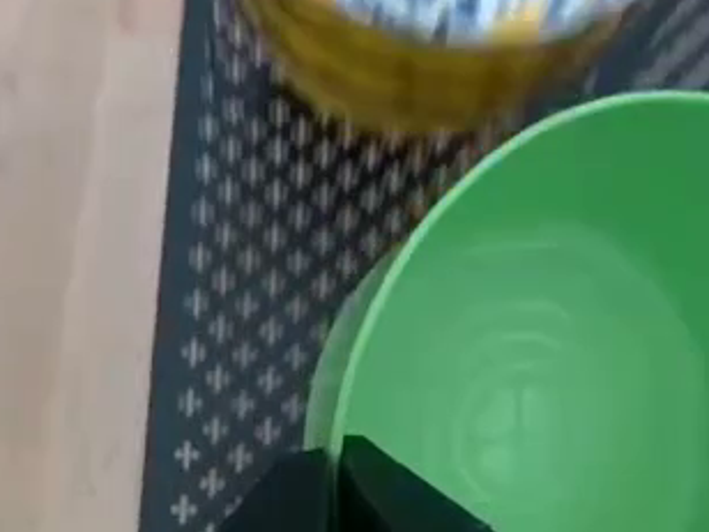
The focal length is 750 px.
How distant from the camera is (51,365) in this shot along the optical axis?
36.2 cm

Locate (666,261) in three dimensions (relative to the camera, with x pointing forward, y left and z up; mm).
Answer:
(162, -63, 0)

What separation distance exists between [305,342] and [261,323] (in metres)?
0.015

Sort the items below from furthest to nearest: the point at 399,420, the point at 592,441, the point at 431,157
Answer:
the point at 431,157 → the point at 592,441 → the point at 399,420

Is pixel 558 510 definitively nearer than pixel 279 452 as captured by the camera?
Yes

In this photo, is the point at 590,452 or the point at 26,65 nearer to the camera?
the point at 590,452

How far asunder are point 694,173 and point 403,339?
0.202 ft

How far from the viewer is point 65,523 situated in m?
0.333

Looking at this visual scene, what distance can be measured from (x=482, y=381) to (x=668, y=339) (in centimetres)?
4.4

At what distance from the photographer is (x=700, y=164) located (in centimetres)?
14.7

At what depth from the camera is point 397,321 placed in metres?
0.138

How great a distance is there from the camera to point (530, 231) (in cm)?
15.2

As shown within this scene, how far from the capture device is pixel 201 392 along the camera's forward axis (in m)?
0.226

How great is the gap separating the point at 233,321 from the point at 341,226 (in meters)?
0.050

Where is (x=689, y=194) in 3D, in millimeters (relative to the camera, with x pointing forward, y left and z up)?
(152, -62, 13)

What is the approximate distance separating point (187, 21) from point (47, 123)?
170mm

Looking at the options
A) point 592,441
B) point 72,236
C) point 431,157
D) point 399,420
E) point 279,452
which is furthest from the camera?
point 72,236

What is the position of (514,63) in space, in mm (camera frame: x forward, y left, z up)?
(206, -40, 52)

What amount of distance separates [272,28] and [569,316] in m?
0.119

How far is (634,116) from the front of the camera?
135mm

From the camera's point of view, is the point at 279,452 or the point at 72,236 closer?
the point at 279,452

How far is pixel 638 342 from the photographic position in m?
0.165

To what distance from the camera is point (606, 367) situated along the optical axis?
0.163 m
